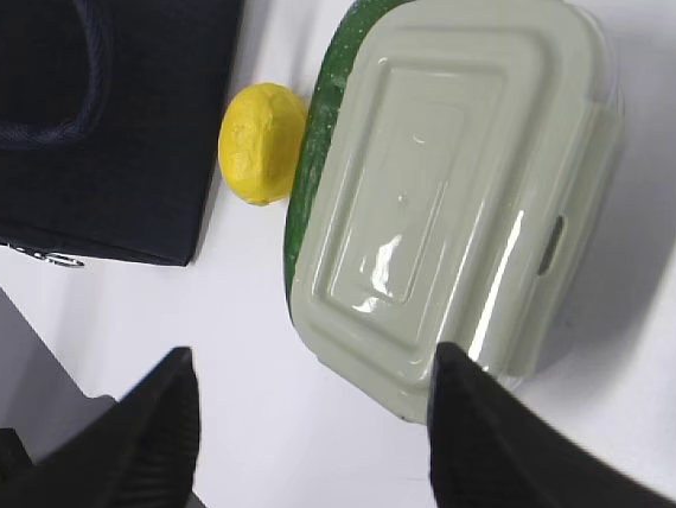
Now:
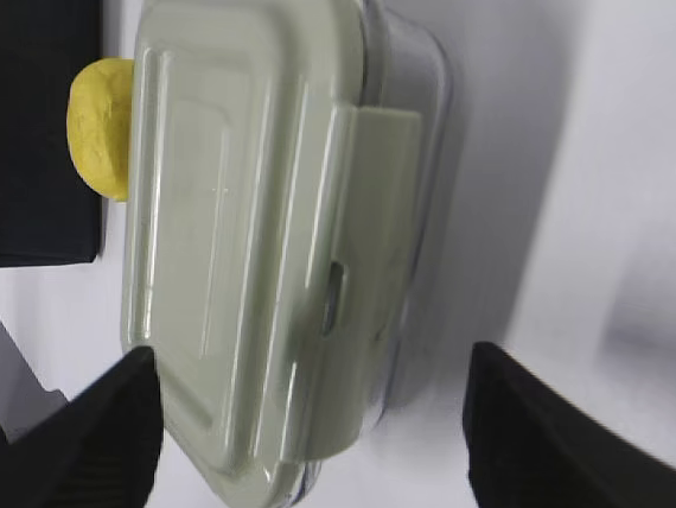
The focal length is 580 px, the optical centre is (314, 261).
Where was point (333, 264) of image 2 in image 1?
[559, 217]
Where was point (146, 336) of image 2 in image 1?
[331, 294]
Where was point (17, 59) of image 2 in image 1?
[165, 78]
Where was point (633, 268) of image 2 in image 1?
out of view
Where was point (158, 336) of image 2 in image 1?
[345, 293]
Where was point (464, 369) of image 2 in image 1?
[605, 338]
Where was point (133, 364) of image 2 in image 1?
on the gripper
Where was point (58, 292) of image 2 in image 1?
[122, 298]
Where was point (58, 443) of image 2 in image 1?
on the gripper
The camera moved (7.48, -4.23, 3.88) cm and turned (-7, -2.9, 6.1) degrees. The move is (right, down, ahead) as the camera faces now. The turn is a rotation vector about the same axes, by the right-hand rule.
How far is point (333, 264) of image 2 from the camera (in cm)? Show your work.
In image 1: (559, 217)
Lens distortion: small
With the camera's turn undone = (559, 217) rotated by (7, 2.9, -6.1) degrees = (589, 114)
Parallax in x = 589 - 333 = 256 px
Pixels from centre = 589 - 314 = 275 px
Depth = (focal length * move right - pixels from centre * move ahead) / parallax = (580 * 7.48 - 275 * 3.88) / 256 = (4338.4 - 1067) / 256 = 3271.4 / 256 = 12.8 cm
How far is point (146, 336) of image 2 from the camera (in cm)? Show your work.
In image 1: (331, 294)
Lens distortion: small
With the camera's turn undone = (331, 294) rotated by (7, 2.9, -6.1) degrees = (360, 220)
Parallax in x = 360 - 146 = 214 px
Pixels from centre = 360 - 314 = 46 px
Depth = (focal length * move right - pixels from centre * move ahead) / parallax = (580 * 7.48 - 46 * 3.88) / 214 = (4338.4 - 178.48) / 214 = 4159.92 / 214 = 19.4 cm
